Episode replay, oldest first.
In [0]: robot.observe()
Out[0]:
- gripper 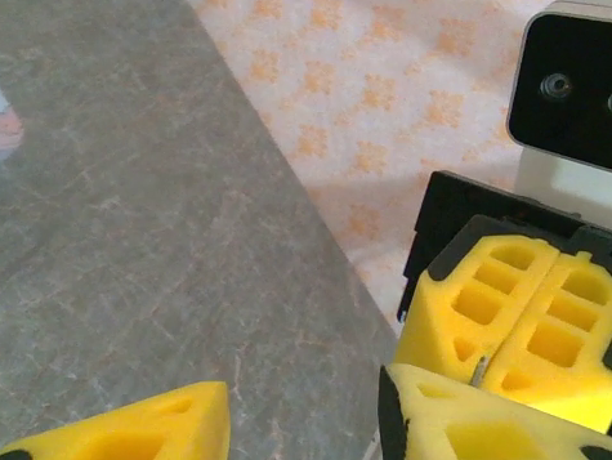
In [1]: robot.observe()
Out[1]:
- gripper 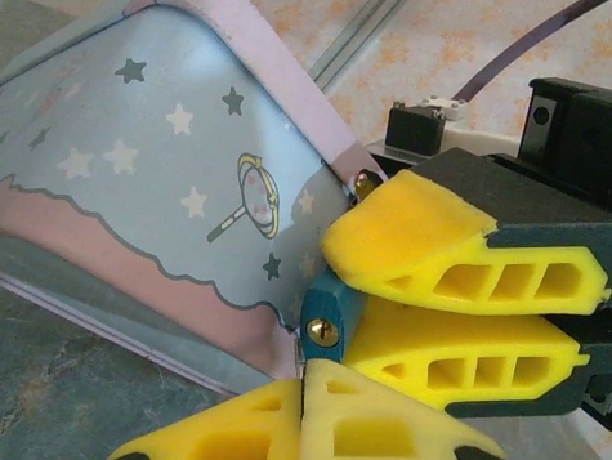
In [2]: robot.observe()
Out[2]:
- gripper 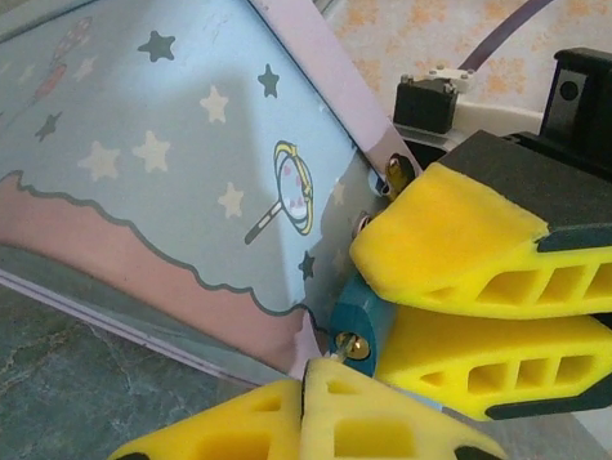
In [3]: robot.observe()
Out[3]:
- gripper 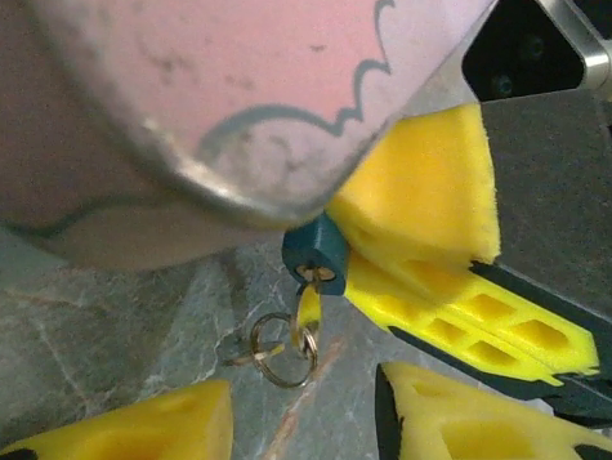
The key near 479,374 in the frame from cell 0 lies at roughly eleven centimetres from the camera.
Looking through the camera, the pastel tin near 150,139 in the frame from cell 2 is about eight centimetres away.
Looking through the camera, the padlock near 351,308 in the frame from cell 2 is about eleven centimetres away.
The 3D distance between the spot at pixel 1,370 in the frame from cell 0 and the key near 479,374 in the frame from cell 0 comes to twenty-nine centimetres.
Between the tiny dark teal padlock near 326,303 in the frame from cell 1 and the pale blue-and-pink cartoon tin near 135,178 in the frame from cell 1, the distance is five centimetres.
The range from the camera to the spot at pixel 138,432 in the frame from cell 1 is twenty-three centimetres.
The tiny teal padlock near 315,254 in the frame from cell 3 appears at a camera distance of ten centimetres.
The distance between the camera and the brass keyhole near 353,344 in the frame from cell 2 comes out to eleven centimetres.
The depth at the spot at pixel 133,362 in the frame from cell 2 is twenty-three centimetres.
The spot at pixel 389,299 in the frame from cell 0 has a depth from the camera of seventy-six centimetres.
